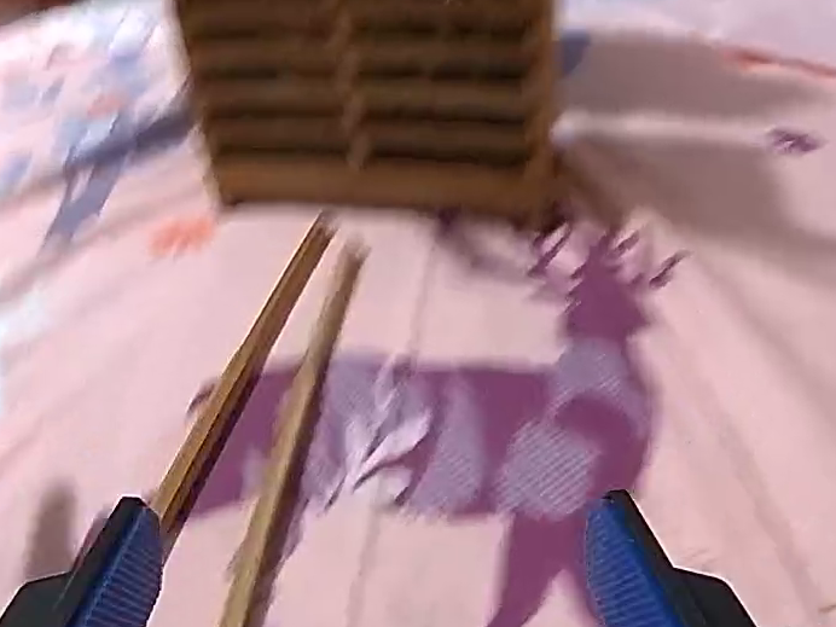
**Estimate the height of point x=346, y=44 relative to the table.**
Approximately 0.068 m

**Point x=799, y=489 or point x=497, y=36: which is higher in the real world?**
Point x=497, y=36

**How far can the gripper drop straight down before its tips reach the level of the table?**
Approximately 0.051 m

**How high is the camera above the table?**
Approximately 0.164 m

